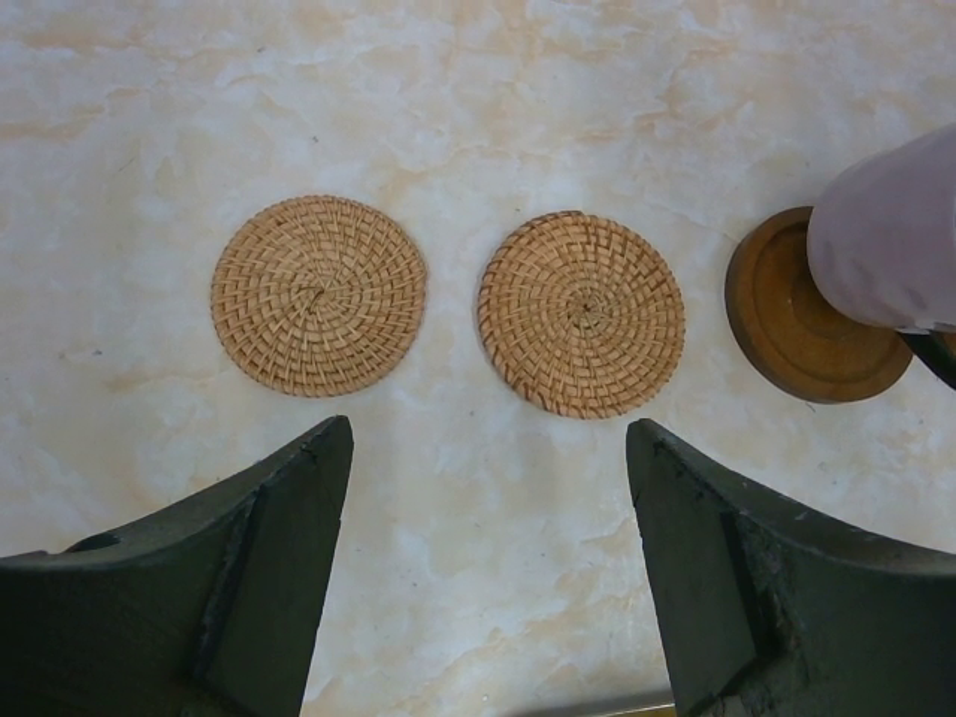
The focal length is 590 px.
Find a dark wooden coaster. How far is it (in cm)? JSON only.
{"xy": [807, 320], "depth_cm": 30.8}
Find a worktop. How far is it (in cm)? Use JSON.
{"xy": [493, 90], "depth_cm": 31.9}
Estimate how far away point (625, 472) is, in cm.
28.3
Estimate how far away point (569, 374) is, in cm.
28.5
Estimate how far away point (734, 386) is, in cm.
30.2
